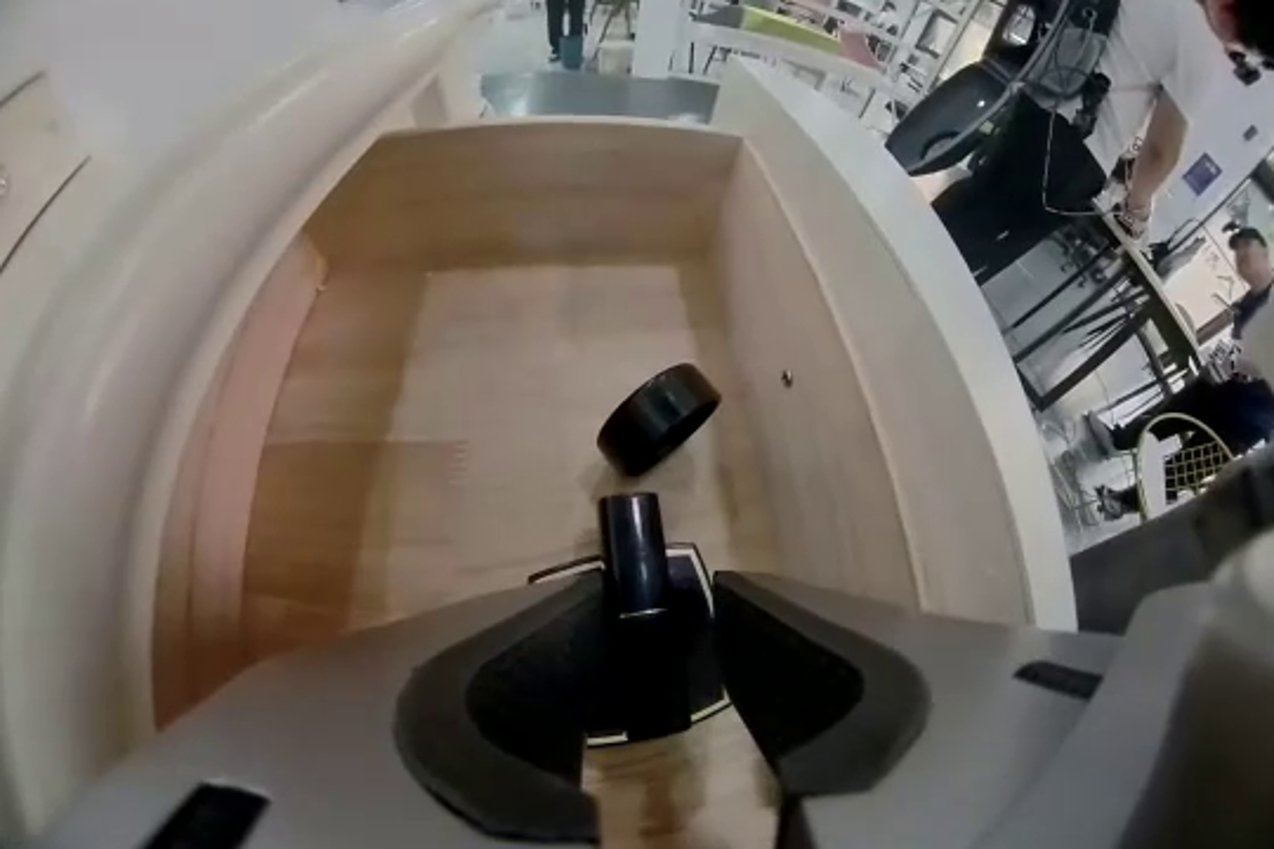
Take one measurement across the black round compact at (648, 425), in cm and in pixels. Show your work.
Physical size ≈ 4.7 cm
Edges: (609, 460), (705, 376)
Apparent size = √((705 − 609)² + (460 − 376)²) = 128 px
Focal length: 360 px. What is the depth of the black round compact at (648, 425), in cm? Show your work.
Depth = focal length × physical size / apparent size = 360 × 4.7 / 128 = 13.2 cm
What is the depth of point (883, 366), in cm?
9.1
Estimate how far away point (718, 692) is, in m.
0.090
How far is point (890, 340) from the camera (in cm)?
8.8
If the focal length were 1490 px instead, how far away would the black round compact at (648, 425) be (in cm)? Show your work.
Depth = focal length × physical size / apparent size = 1490 × 4.7 / 128 = 54.7 cm
